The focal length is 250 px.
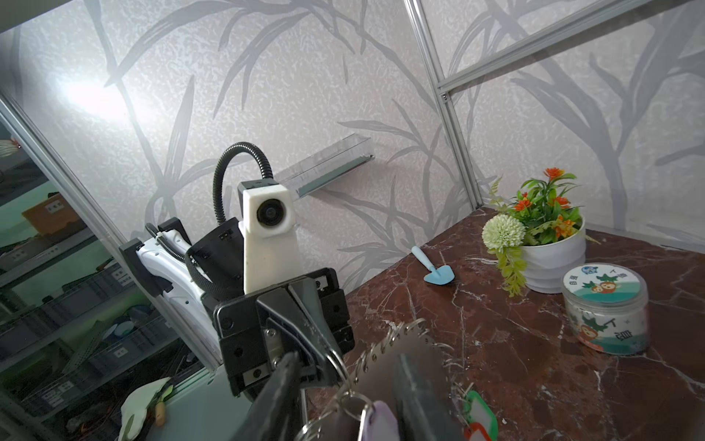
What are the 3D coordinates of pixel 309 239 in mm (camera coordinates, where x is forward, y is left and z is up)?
(808, 110, -52)

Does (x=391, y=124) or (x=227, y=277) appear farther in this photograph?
(x=391, y=124)

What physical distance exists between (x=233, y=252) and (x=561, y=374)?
1.542ft

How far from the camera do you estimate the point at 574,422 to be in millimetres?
308

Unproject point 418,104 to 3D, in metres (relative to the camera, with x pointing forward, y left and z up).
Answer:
(0.801, -0.243, 0.358)

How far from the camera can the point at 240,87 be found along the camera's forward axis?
679 millimetres

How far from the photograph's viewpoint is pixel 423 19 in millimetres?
727

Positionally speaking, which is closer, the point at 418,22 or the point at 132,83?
the point at 132,83

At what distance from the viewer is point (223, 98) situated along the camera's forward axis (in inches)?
26.57

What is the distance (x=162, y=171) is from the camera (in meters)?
0.676

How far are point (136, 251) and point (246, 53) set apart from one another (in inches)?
21.44

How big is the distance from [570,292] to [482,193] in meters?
0.574

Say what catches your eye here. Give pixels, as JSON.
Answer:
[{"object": "keys", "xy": [377, 420]}]

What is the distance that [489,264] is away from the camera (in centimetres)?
60.1

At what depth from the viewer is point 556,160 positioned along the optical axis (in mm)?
583

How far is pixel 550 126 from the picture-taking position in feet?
1.832

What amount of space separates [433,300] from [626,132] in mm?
465

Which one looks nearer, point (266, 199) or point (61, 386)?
point (266, 199)
